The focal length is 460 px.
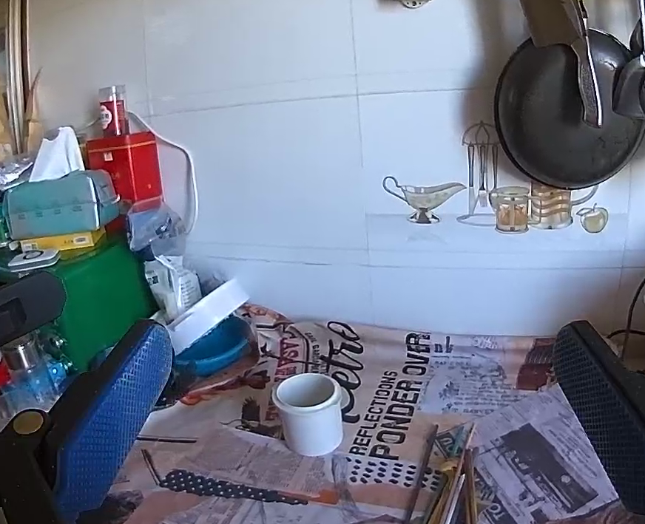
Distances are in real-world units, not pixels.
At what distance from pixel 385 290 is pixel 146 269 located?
0.43 m

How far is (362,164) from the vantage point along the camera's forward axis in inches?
29.33

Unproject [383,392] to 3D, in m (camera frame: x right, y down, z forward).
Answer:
(0.098, 0.220, 0.740)

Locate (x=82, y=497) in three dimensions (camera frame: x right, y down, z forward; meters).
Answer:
(-0.048, 0.049, 0.074)

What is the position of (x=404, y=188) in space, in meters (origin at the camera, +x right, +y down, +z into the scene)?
(0.135, -0.121, 0.735)

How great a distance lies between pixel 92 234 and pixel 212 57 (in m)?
0.40

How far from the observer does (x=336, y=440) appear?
0.62 meters

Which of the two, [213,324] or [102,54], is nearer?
[213,324]

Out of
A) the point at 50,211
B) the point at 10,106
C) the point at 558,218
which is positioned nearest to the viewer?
the point at 558,218

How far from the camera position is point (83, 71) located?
885 mm

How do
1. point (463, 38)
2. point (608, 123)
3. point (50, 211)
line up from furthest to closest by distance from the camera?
1. point (50, 211)
2. point (463, 38)
3. point (608, 123)

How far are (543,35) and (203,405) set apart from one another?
776mm

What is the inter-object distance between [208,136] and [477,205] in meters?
0.51

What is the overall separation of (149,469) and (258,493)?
17.0 centimetres

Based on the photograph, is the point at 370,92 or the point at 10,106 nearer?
the point at 370,92

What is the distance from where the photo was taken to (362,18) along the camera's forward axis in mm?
654

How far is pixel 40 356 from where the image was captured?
0.60 meters

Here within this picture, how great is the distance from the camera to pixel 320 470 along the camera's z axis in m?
0.58

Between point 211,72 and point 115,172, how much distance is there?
27.5cm

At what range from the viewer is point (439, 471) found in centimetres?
55.2

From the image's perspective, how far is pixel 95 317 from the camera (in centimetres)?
72.5

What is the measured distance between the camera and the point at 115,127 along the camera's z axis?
0.82m

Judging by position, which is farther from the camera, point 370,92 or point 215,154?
point 215,154
